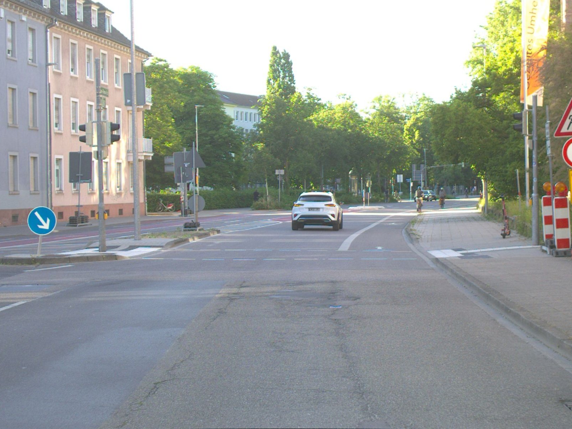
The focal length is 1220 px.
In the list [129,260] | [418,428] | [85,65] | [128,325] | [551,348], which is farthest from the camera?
[85,65]

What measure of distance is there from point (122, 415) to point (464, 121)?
147 feet

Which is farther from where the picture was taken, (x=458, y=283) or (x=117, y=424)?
(x=458, y=283)

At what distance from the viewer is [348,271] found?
73.7 ft

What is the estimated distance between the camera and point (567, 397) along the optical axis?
9.38 m

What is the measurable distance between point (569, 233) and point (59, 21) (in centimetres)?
4812

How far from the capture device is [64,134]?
6828cm

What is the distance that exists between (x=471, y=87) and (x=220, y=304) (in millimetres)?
42871

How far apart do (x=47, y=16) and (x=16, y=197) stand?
10.7 meters

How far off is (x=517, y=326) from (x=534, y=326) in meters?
0.56

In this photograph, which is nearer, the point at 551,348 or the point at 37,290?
the point at 551,348

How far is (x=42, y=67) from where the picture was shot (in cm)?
6503

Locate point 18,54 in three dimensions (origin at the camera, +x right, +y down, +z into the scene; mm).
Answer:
(-13503, -8015, 61728)

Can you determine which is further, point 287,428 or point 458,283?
point 458,283

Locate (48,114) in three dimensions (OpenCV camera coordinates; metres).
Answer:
(-12.77, -5.34, 65.83)

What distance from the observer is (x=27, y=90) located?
62.9 metres

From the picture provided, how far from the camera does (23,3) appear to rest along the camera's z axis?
2437 inches

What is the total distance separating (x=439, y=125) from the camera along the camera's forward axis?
52.3 m

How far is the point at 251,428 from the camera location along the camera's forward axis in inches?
311

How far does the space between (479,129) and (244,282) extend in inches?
1325

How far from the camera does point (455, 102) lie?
171 ft

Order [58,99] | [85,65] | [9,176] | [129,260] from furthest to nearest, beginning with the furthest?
[85,65], [58,99], [9,176], [129,260]

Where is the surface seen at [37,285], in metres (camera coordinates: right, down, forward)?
(-4.01, 1.13, 19.75)
